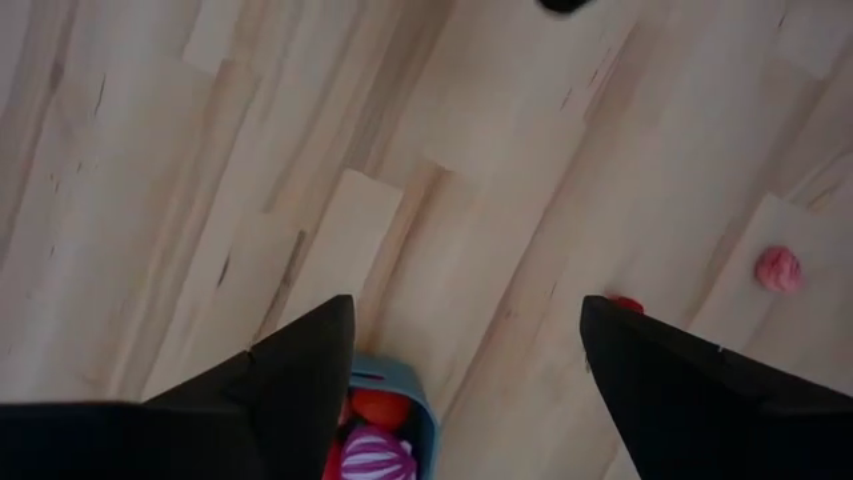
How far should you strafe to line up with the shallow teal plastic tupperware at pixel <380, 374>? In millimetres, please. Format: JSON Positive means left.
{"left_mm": 43}
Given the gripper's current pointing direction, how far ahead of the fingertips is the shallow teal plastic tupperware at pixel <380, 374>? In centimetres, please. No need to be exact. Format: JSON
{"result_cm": 14}
